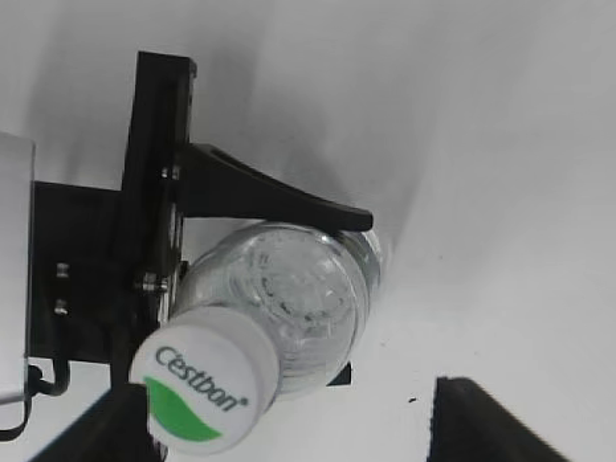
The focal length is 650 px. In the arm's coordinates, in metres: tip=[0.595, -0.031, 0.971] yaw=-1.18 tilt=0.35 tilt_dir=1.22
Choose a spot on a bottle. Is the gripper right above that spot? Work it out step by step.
Bottle: at (272, 307)
Going straight down, the gripper lands at: (356, 325)
Gap right in the picture ≈ -0.023 m
Gap up in the picture ≈ 0.007 m
Picture right, in the arm's axes = (cos(yaw), sin(yaw)) = (cos(-1.18), sin(-1.18)) = (0.381, -0.925)
Picture up, in the arm's axes = (-sin(yaw), cos(yaw)) = (0.925, 0.381)
Move = gap right × picture right + gap up × picture up = -0.023 × (0.381, -0.925) + 0.007 × (0.925, 0.381) = (-0.002, 0.024) m
Target = tip + move = (0.595, -0.031) + (-0.002, 0.024) = (0.593, -0.007) m
Distance to move = √((-0.002)² + 0.024²) = 0.024 m
Lined up (within 0.02 m)? 0.024 ≥ 0.02, so no
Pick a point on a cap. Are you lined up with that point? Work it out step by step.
Cap: at (207, 369)
Going straight down, the gripper lands at: (356, 325)
Gap right in the picture ≈ -0.020 m
Gap up in the picture ≈ 0.007 m, ignoring height (the point only appears below the landing spot because of the viewpoint)
Picture right, in the arm's axes = (cos(yaw), sin(yaw)) = (cos(-1.18), sin(-1.18)) = (0.381, -0.925)
Picture up, in the arm's axes = (-sin(yaw), cos(yaw)) = (0.925, 0.381)
Move = gap right × picture right + gap up × picture up = -0.020 × (0.381, -0.925) + 0.007 × (0.925, 0.381) = (-0.001, 0.021) m
Target = tip + move = (0.595, -0.031) + (-0.001, 0.021) = (0.594, -0.010) m
Distance to move = √((-0.001)² + 0.021²) = 0.021 m
Lined up (within 0.02 m)? 0.021 ≥ 0.02, so no
